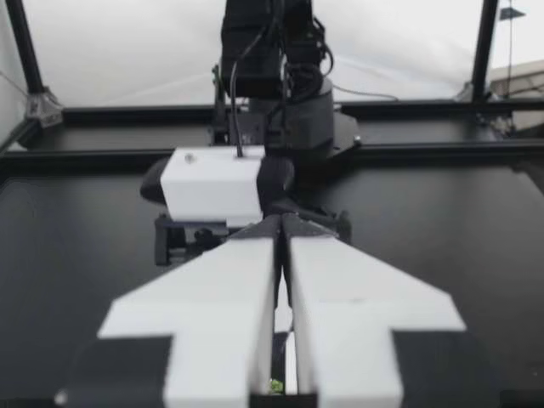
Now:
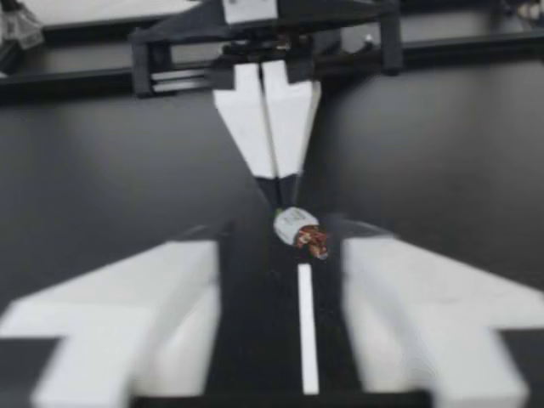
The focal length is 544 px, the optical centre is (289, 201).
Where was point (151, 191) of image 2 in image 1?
[150, 260]
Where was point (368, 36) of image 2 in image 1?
[357, 137]
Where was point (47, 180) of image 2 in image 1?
[53, 244]
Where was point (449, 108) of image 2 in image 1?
[426, 203]
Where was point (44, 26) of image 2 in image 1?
[64, 109]
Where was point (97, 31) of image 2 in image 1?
[112, 116]
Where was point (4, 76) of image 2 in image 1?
[24, 149]
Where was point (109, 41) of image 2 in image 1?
[122, 125]
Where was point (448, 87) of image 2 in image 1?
[426, 185]
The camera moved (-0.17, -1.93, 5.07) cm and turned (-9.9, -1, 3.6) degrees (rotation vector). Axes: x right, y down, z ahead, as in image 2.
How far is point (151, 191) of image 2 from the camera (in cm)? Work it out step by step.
Same point in image 1: (150, 260)
Lens distortion: small
Without the rotation = (150, 260) rotated by (9.9, 1, -3.6) degrees = (162, 174)
Parallax in y = 174 - 191 = -17 px
Pixels from centre = 174 - 201 = -27 px
Depth = (focal length * move down - pixels from centre * move ahead) / parallax = (544 * (-1.93) - (-27) * 5.07) / (-17) = (-1049.92 - (-136.89)) / (-17) = -913.03 / (-17) = 53.7 cm
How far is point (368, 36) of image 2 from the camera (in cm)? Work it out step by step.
Same point in image 1: (357, 137)
Lens distortion: small
Without the rotation = (357, 137) rotated by (9.9, 1, -3.6) degrees = (362, 34)
Parallax in x = 362 - 368 = -6 px, too small to triangulate
Depth by eye ~ 68.5 cm
